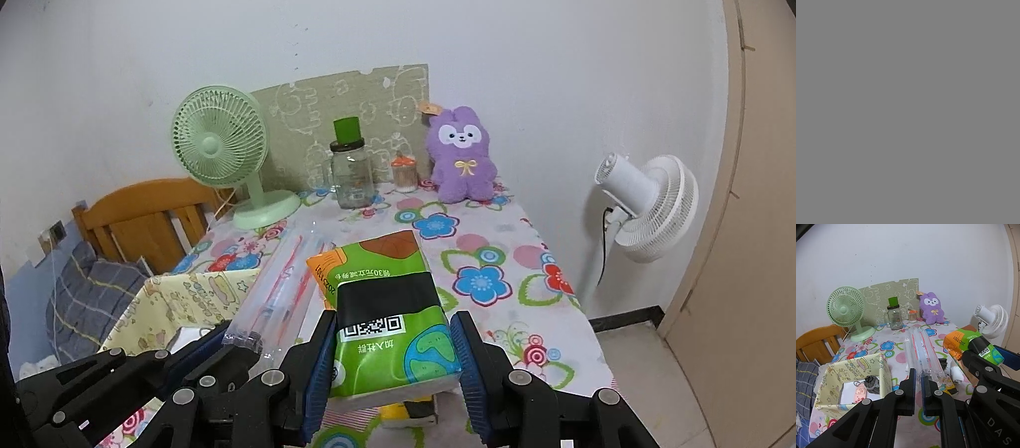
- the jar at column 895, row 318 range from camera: 23 inches
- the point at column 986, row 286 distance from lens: 26 inches
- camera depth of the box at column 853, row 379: 12 inches
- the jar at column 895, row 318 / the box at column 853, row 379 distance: 15 inches
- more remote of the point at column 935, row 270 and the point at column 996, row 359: the point at column 935, row 270
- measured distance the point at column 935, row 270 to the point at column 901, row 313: 15 inches
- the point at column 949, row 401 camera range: 2 inches
